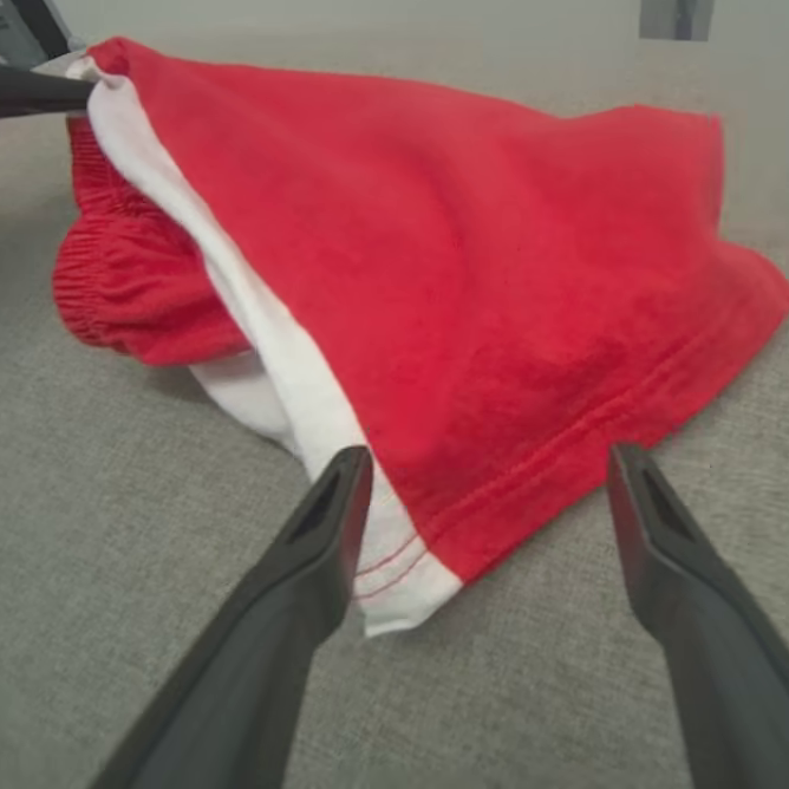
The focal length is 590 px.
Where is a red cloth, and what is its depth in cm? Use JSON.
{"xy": [460, 246], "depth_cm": 16.7}
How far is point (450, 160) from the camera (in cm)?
17.9
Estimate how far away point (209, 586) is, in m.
0.162
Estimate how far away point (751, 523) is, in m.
0.144
